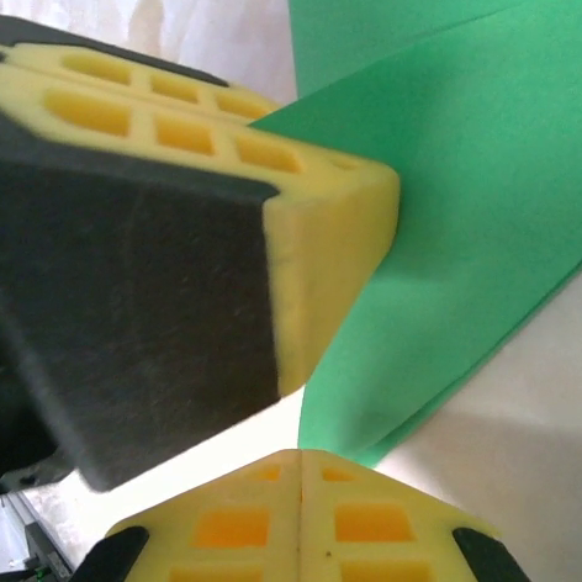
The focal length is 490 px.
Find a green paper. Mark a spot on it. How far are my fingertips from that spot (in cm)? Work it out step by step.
Where the fingertips would meet: pixel (304, 474), depth ~ 9.3 cm
Green paper: pixel (532, 126), depth ~ 7.3 cm
Forward = object depth - fingertip depth = 7.3 - 9.3 = -2.0 cm
Right of the fingertips ~ 3.4 cm
Down from the fingertips ~ -6.0 cm
Total distance = sqrt(forward**2 + right**2 + down**2) = sqrt((-2.0)**2 + 3.4**2 + (-6.0)**2) = 7.2 cm
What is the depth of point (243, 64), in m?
0.121
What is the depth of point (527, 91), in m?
0.072
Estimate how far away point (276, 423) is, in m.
0.134
